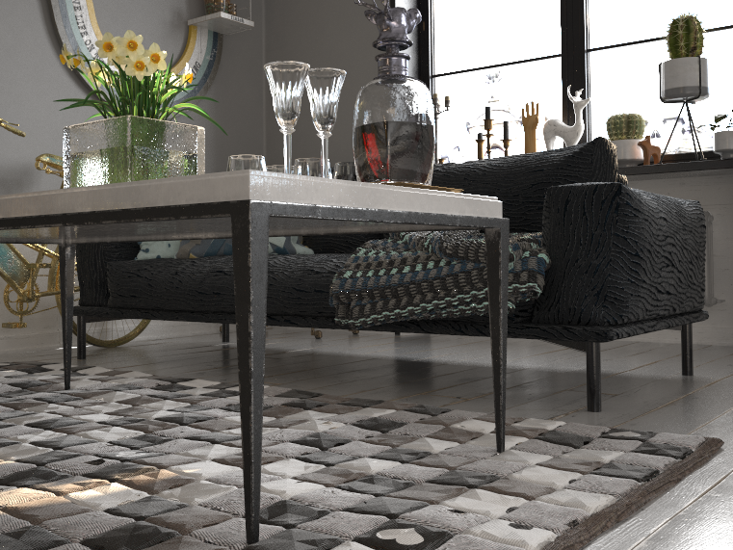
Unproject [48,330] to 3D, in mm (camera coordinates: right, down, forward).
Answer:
(-1468, 258, 3897)

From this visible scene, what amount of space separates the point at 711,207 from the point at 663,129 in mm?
32476

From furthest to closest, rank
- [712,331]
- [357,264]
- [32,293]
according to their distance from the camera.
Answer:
1. [712,331]
2. [32,293]
3. [357,264]

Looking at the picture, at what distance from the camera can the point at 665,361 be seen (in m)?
3.25

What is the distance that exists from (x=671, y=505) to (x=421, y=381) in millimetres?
1410

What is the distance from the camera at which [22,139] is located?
12.4ft

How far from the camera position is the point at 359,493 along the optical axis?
1371mm

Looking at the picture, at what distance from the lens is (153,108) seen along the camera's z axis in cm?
182

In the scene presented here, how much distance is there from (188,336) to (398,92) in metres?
3.13

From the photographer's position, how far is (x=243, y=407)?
3.65 feet

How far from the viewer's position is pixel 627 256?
2.20 metres

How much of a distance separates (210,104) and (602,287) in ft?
10.1

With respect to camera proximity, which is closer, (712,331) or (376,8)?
(376,8)

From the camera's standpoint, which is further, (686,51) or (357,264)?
(686,51)

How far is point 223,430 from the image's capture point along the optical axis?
6.28 feet

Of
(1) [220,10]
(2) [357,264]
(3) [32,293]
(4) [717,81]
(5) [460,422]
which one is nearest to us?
(5) [460,422]

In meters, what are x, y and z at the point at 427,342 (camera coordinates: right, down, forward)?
(0.29, 0.32, 4.08)

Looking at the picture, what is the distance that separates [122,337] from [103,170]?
242 cm

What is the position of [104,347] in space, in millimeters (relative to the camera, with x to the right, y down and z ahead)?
(-1210, 333, 3909)

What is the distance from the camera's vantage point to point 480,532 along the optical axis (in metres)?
1.14

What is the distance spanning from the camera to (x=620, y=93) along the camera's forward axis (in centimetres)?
3514

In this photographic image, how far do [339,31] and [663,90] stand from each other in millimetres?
1860
